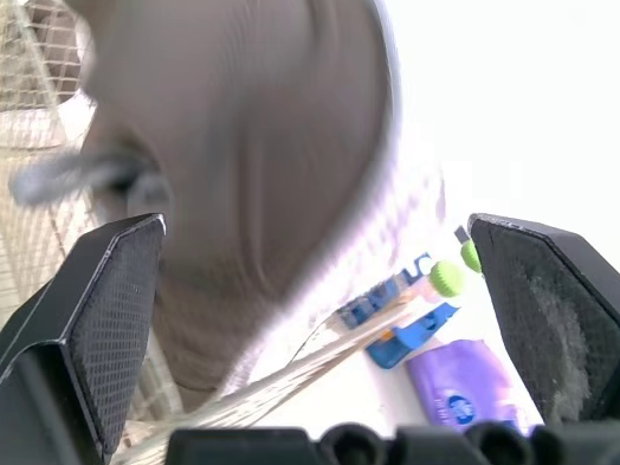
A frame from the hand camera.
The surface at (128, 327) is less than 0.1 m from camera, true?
Yes.
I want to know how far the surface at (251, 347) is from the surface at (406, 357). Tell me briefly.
~0.329 m
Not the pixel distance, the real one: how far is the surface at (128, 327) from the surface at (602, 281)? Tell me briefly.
About 0.077 m.
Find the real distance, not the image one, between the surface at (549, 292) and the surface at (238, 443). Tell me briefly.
My estimate is 0.056 m.
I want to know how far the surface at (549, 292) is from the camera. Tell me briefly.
Roughly 0.077 m from the viewpoint.
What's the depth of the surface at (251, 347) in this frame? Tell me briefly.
Maybe 0.138 m.
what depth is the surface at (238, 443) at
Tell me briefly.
The depth is 0.048 m.
